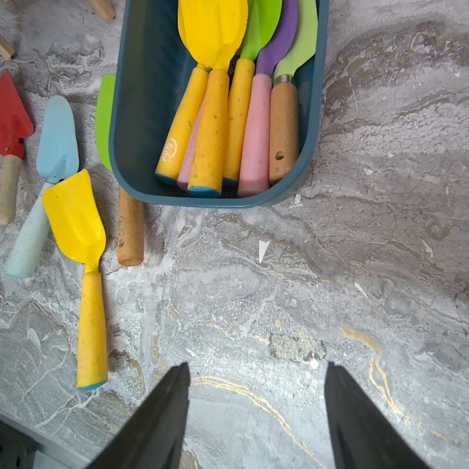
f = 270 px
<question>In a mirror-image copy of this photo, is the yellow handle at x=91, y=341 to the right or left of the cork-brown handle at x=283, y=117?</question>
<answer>right</answer>
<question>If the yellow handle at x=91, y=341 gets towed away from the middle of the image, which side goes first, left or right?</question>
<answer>left</answer>
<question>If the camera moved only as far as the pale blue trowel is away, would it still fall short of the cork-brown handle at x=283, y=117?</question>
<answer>no</answer>
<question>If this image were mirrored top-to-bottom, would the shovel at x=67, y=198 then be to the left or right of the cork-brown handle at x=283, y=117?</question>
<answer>left</answer>
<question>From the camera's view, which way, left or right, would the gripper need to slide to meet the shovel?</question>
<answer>left</answer>
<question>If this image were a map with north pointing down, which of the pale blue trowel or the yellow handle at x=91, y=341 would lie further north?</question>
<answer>the yellow handle</answer>
